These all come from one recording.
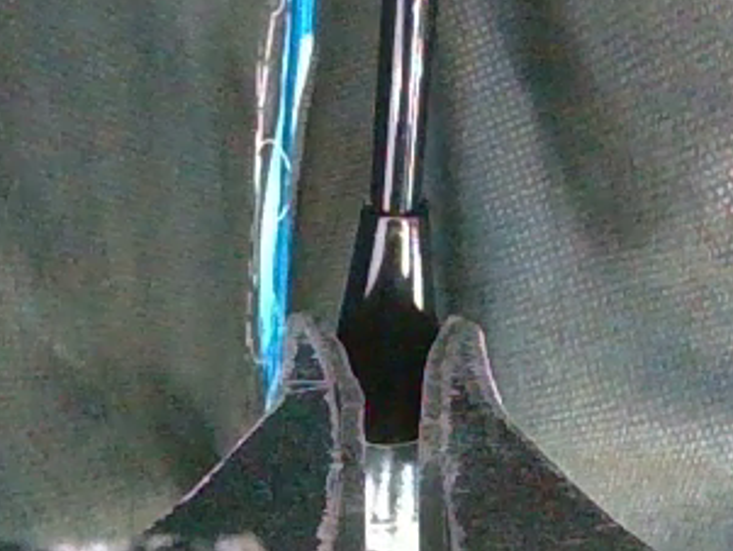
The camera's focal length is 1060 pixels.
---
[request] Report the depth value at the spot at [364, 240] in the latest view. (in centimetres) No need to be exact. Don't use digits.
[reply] Thirteen centimetres
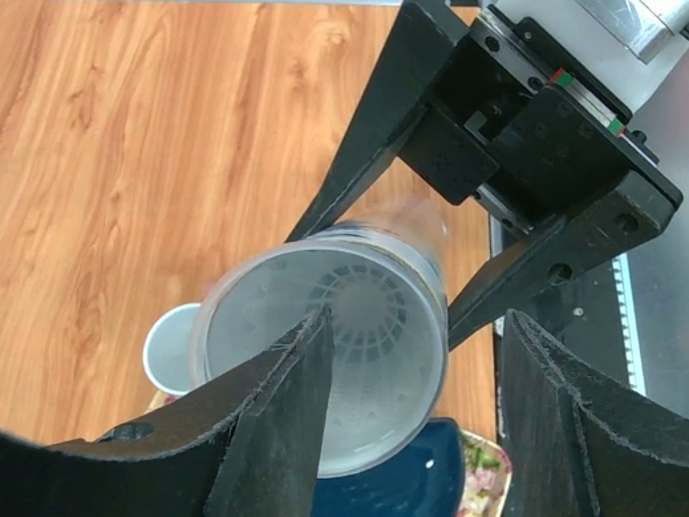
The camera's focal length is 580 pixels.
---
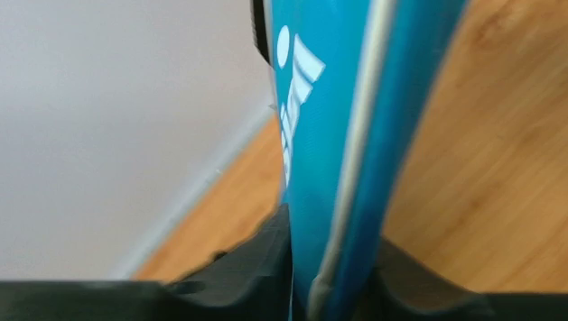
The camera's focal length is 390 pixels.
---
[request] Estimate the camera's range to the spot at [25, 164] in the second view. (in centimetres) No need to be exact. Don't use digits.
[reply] Sixty-three centimetres
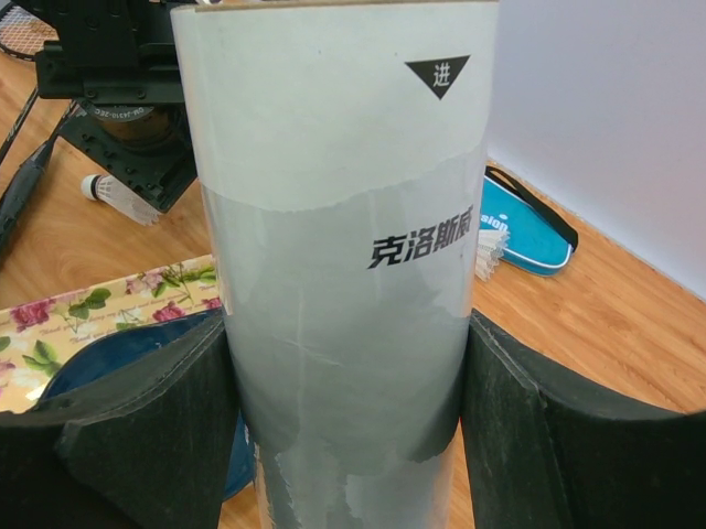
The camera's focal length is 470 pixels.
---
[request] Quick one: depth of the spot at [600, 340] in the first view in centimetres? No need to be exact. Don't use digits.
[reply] Sixteen centimetres
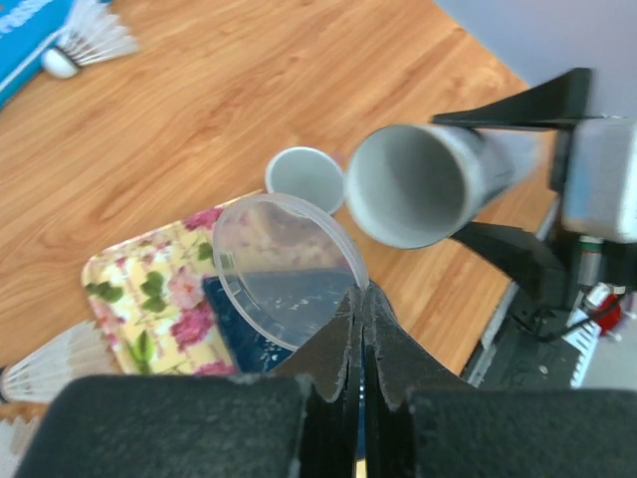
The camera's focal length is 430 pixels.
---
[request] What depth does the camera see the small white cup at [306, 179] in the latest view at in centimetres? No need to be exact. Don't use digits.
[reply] Forty centimetres
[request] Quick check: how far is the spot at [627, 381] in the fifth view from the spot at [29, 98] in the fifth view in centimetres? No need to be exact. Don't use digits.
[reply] Seventy-one centimetres
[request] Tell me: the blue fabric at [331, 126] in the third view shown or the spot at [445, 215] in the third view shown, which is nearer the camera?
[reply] The blue fabric at [331, 126] in the third view shown
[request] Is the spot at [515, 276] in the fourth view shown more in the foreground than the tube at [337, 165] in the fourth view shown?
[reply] No
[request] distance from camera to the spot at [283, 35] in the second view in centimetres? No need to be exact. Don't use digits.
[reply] Sixty-seven centimetres
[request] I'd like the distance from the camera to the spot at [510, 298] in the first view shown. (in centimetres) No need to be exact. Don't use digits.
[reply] Sixteen centimetres
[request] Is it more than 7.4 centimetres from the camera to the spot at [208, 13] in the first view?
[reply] Yes
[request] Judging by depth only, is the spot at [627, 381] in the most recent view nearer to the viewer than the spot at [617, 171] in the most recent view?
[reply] No
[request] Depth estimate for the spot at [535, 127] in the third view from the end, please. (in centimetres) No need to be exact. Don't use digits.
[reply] Twenty-seven centimetres
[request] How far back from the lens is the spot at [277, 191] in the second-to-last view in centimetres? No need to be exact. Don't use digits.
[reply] Eight centimetres
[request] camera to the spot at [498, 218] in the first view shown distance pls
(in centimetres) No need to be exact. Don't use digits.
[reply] Sixteen centimetres
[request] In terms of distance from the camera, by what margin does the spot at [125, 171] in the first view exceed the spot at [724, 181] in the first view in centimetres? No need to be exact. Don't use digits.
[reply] Two centimetres
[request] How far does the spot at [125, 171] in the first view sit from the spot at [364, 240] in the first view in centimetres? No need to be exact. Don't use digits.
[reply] Five centimetres
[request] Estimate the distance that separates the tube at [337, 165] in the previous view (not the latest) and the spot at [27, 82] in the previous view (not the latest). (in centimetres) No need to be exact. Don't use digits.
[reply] Sixty-seven centimetres
